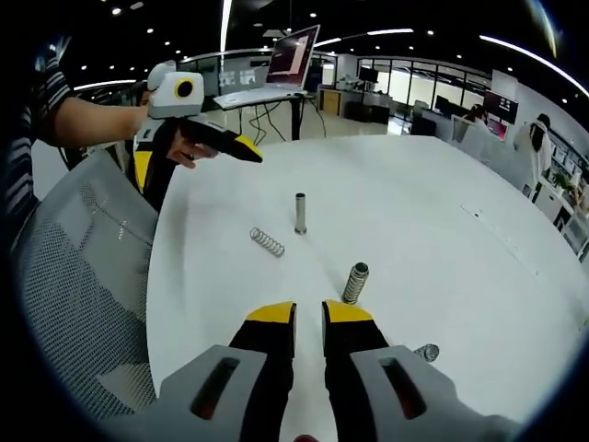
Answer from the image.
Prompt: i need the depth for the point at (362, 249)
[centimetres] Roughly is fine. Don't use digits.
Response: twenty-four centimetres

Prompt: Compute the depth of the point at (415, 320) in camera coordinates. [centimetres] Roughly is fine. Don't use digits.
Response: sixteen centimetres

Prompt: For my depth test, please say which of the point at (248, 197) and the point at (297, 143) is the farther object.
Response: the point at (297, 143)

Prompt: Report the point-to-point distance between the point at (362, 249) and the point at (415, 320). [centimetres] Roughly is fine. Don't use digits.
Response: eleven centimetres

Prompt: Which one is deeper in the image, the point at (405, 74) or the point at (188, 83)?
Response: the point at (405, 74)

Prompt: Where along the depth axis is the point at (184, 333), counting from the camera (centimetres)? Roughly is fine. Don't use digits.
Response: fourteen centimetres

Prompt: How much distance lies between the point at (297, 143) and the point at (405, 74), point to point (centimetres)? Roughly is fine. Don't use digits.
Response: five hundred sixty-seven centimetres

